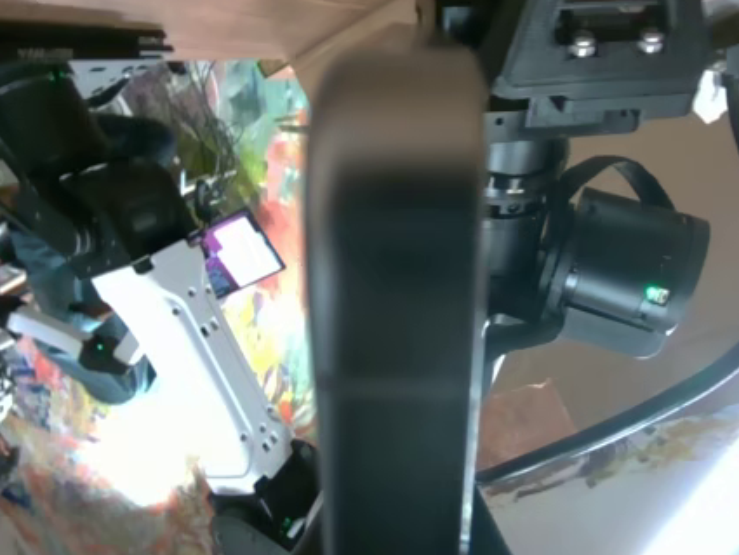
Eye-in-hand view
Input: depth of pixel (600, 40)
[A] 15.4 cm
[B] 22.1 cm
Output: [A] 15.4 cm
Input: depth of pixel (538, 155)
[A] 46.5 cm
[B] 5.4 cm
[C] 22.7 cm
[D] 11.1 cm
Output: [C] 22.7 cm
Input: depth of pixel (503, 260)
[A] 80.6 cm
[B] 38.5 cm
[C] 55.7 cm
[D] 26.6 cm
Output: [D] 26.6 cm
